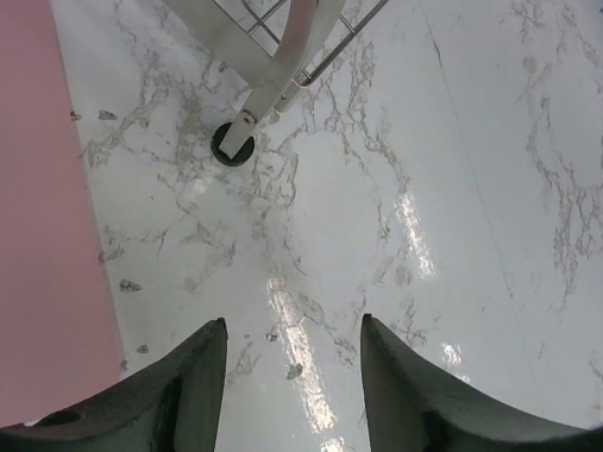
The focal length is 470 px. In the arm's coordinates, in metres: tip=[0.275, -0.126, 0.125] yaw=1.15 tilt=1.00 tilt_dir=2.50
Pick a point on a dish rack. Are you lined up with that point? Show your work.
Dish rack: pixel (278, 74)
Where the gripper would land if lowered vertically: (227, 322)
Gap right in the picture ≈ -0.002 m
Gap up in the picture ≈ 0.089 m
Picture right, in the arm's axes = (cos(yaw), sin(yaw)) = (cos(1.15), sin(1.15)) = (0.408, 0.913)
Picture up, in the arm's axes = (-sin(yaw), cos(yaw)) = (-0.913, 0.408)
Move = gap right × picture right + gap up × picture up = -0.002 × (0.408, 0.913) + 0.089 × (-0.913, 0.408) = (-0.082, 0.034) m
Goal = tip + move = (0.275, -0.126) + (-0.082, 0.034) = (0.193, -0.092) m
Distance to move = √((-0.082)² + 0.034²) = 0.089 m
Lined up (within 0.02 m)? 0.089 ≥ 0.02, so no
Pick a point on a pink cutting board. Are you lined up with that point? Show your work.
Pink cutting board: pixel (13, 338)
Where the gripper would land if lowered vertically: (227, 322)
Gap right in the picture ≈ -0.104 m
Gap up in the picture ≈ -0.006 m
Picture right, in the arm's axes = (cos(yaw), sin(yaw)) = (cos(1.15), sin(1.15)) = (0.408, 0.913)
Picture up, in the arm's axes = (-sin(yaw), cos(yaw)) = (-0.913, 0.408)
Move = gap right × picture right + gap up × picture up = -0.104 × (0.408, 0.913) + (-0.006) × (-0.913, 0.408) = (-0.037, -0.097) m
Goal = tip + move = (0.275, -0.126) + (-0.037, -0.097) = (0.238, -0.223) m
Distance to move = √((-0.037)² + (-0.097)²) = 0.104 m
Lined up (within 0.02 m)? 0.104 ≥ 0.02, so no
